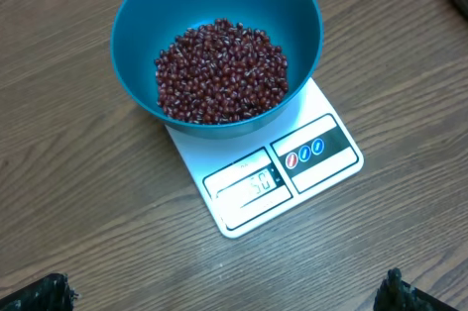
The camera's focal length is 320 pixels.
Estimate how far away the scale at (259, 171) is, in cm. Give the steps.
Actual span ≈ 15.1 cm
Opposite edges: (196, 186), (335, 113)
Span in the image = √((335 − 196)² + (186 − 113)²) = 157 px
Depth = focal length × actual span / span in the image = 320 × 15.1 / 157 = 30.8 cm
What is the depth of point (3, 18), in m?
0.407
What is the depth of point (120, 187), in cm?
32.9
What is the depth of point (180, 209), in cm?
31.8
